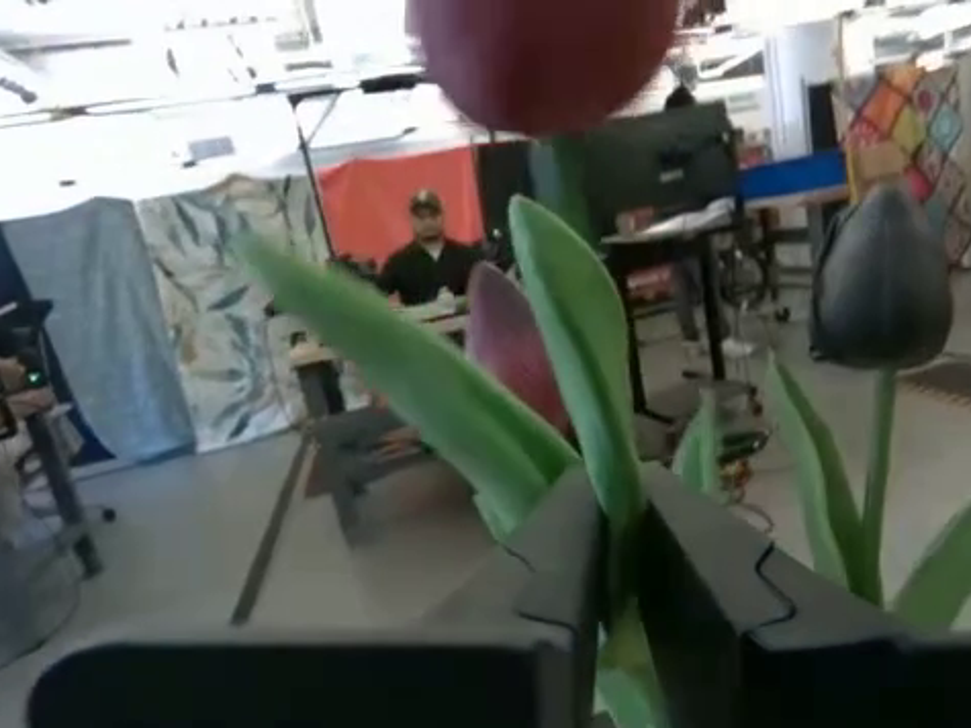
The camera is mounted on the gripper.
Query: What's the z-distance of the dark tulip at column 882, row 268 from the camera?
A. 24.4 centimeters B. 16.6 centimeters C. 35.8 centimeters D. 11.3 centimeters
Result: B
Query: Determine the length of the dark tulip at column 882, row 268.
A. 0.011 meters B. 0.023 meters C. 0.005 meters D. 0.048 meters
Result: D
